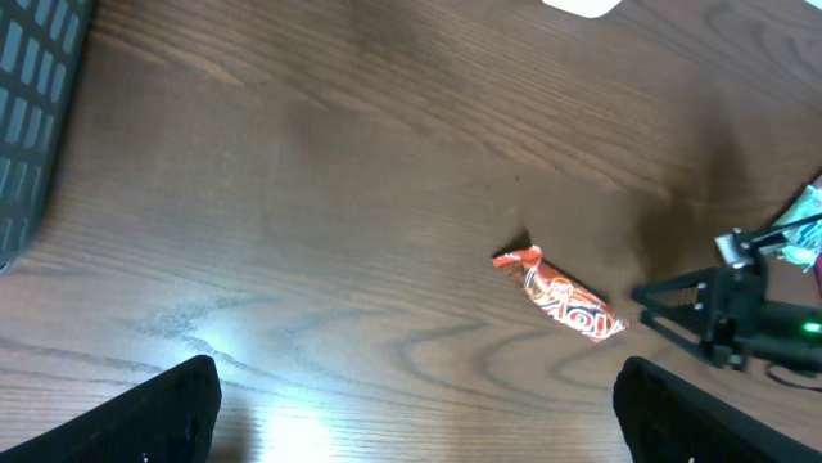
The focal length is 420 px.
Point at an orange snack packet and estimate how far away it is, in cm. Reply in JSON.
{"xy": [578, 309], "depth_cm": 46.4}
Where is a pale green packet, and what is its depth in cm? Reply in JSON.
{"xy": [800, 252], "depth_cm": 56.4}
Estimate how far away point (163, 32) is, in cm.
35.4
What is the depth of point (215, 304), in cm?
36.9
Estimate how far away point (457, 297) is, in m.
0.443
